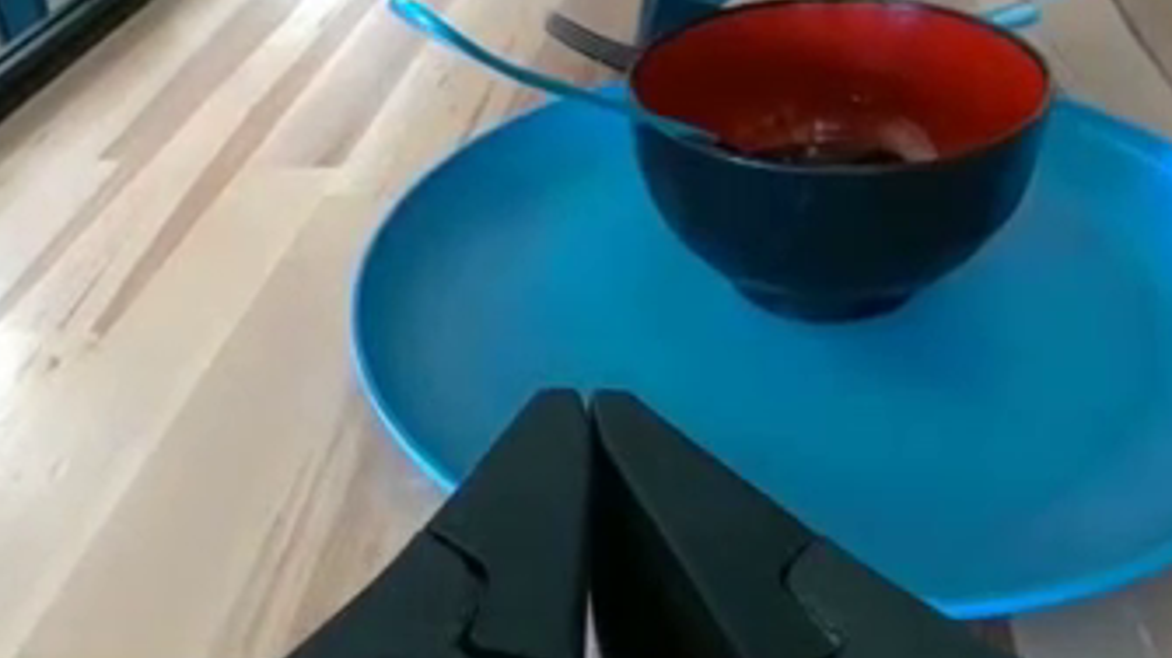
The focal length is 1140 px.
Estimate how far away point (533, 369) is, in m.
0.31
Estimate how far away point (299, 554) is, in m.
0.27
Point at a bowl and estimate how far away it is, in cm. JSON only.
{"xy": [883, 82], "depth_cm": 33.8}
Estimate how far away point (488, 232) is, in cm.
37.6
